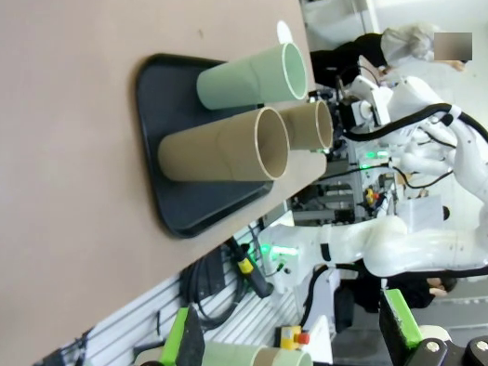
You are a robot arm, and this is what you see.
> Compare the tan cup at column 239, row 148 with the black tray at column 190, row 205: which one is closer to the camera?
Closer: the tan cup
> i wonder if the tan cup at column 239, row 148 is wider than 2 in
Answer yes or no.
Yes
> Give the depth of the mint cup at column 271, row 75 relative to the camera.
Close to 17.5 in.
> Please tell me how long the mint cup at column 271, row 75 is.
Somewhere around 6.7 in.
